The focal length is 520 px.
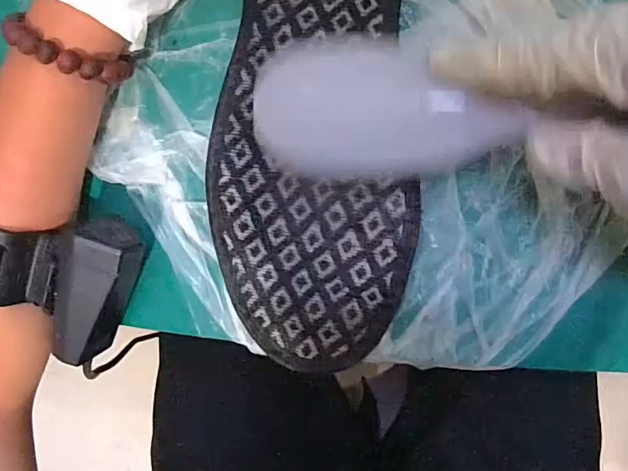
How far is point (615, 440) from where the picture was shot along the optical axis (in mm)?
901

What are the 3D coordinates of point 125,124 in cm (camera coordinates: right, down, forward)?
(-8.9, -5.4, 23.0)

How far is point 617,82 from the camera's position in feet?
0.418

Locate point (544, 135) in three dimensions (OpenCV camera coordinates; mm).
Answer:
(79, -35, 162)

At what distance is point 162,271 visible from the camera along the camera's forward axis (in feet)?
0.775

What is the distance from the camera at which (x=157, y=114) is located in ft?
0.745

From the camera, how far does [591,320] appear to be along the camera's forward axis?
0.210 metres

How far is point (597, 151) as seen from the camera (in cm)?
14.7

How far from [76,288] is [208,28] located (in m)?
0.129

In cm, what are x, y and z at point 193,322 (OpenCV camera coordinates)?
(-5.7, 4.1, 23.7)

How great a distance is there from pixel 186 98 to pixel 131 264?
0.274 feet

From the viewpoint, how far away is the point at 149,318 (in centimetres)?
24.1

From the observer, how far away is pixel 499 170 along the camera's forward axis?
207 millimetres

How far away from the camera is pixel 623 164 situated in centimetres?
14.2
